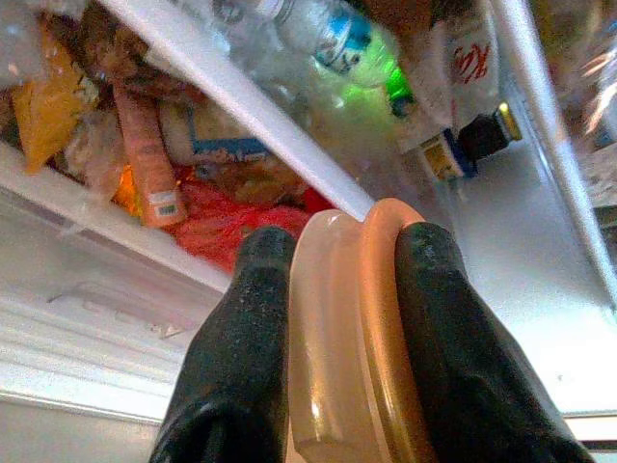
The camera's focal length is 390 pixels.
<question>Pixel (60, 179) is how far from the camera in mm? Reply in plain English.</question>
<answer>From the viewpoint of this photo, pixel (60, 179) is 381 mm away.</answer>
<question>What is the direct line distance between pixel (479, 191) and pixel (453, 321) in mm? Reply in plain English.</question>
<answer>Measured point to point, pixel (479, 191) and pixel (453, 321) are 606 mm apart.</answer>
<question>what is distance of pixel (453, 321) to the camera
In mm, please. Reply in plain English.</question>
<answer>Measured from the camera, pixel (453, 321) is 64 mm away.</answer>
<question>please estimate depth for pixel (599, 434)
In mm, please. Reply in plain English.</question>
<answer>The estimated depth of pixel (599, 434) from the camera is 432 mm.</answer>
<question>Find which of pixel (376, 324) and pixel (272, 236) lies farther from the camera. Reply in plain English.</question>
<answer>Of pixel (376, 324) and pixel (272, 236), the one farther from the camera is pixel (272, 236).</answer>
<question>How much distance separates the camera from pixel (479, 191) in mm? Reply in plain English.</question>
<answer>Measured from the camera, pixel (479, 191) is 616 mm away.</answer>
<question>Is the camera more than 200 mm away from pixel (414, 243)?</question>
<answer>No.</answer>
